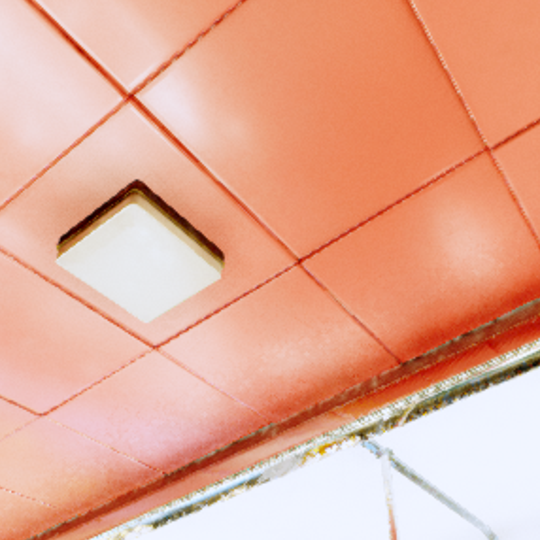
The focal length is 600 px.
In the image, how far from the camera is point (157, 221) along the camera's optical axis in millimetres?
1793

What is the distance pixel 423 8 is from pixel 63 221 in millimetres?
1132

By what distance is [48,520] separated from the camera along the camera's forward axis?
3238 millimetres

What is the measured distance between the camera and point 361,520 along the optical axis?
307 centimetres

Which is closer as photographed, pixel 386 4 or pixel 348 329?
pixel 386 4

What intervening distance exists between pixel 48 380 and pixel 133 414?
1.16 ft

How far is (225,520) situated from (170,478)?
0.41 m

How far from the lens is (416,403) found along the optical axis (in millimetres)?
2172

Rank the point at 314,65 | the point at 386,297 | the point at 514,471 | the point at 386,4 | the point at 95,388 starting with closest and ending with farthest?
the point at 386,4 → the point at 314,65 → the point at 386,297 → the point at 95,388 → the point at 514,471

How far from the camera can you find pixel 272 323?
2.19 metres

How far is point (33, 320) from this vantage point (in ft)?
7.21

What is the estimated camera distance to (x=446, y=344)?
7.38 ft

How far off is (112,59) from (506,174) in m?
1.06

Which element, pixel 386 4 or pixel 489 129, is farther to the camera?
pixel 489 129

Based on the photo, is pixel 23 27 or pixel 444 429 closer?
pixel 23 27

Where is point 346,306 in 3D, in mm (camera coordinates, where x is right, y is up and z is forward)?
(275, -138, 2126)

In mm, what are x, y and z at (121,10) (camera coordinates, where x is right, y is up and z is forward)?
(-304, 539, 1536)

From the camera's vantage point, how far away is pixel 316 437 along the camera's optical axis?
7.75ft

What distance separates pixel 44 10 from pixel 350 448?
1.86m

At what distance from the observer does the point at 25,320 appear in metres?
2.20

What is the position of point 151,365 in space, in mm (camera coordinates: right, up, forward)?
(-436, -379, 2362)

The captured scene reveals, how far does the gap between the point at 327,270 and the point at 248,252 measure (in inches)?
10.3

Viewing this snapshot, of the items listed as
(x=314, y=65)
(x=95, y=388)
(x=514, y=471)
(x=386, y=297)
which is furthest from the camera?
(x=514, y=471)
